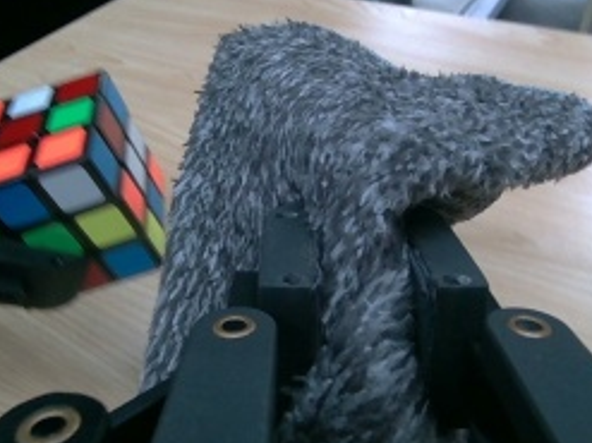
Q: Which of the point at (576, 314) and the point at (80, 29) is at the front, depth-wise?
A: point at (576, 314)
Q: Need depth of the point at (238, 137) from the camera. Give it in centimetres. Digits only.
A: 12.5
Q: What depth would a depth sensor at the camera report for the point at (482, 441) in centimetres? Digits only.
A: 7.0
